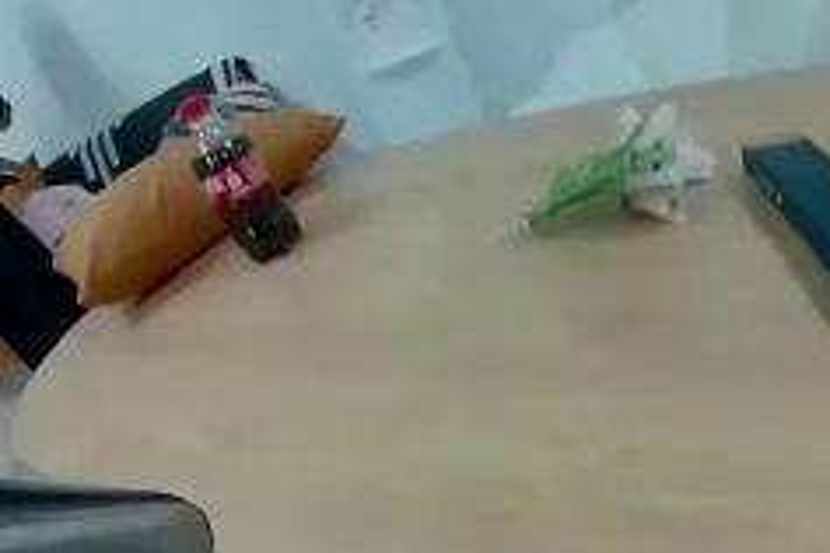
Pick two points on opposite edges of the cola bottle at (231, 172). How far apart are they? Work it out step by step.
Real size: about 15.6 cm
Edges: (188, 99), (279, 252)
Apparent size = sqrt((279 - 188)^2 + (252 - 99)^2) = 178 px
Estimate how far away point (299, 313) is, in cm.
38.3
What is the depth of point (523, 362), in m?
0.253
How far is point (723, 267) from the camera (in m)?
0.249
